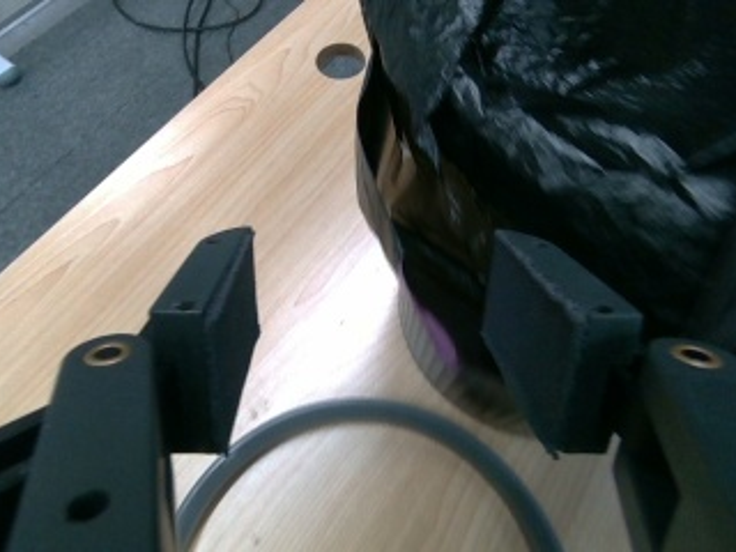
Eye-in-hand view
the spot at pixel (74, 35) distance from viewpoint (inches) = 54.1
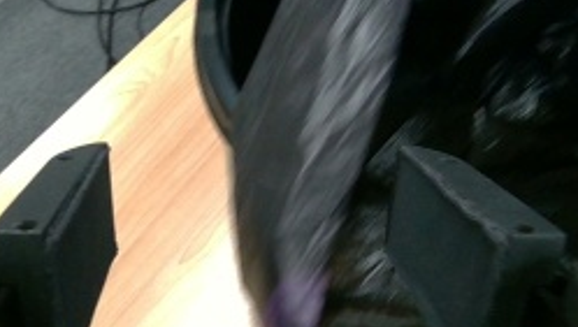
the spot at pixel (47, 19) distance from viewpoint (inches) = 59.4
